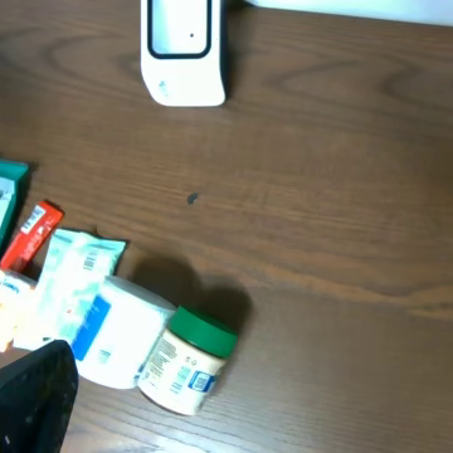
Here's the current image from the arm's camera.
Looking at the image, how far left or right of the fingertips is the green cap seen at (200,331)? Roughly 0.068 m left.
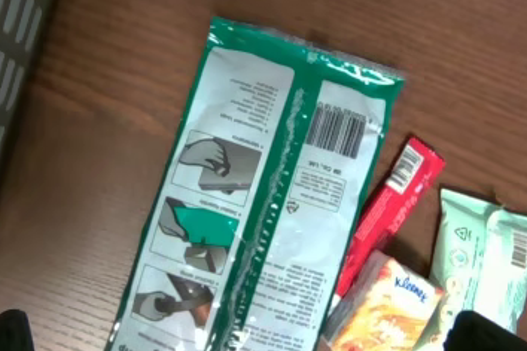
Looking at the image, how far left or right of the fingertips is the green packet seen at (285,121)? Roughly 0.032 m right.
